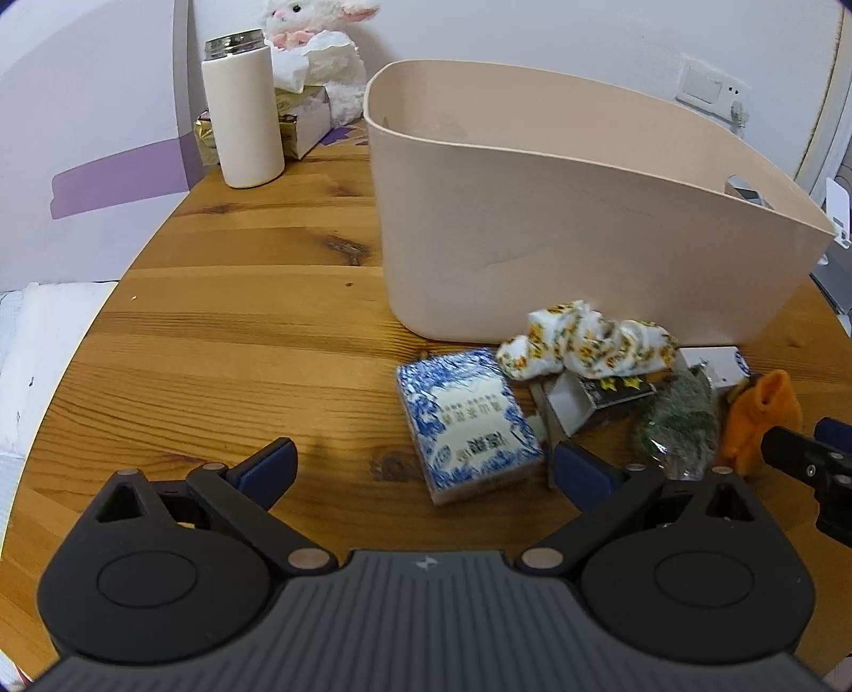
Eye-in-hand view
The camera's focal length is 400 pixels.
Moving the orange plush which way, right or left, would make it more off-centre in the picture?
Right.
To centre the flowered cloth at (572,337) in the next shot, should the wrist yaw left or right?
Right.
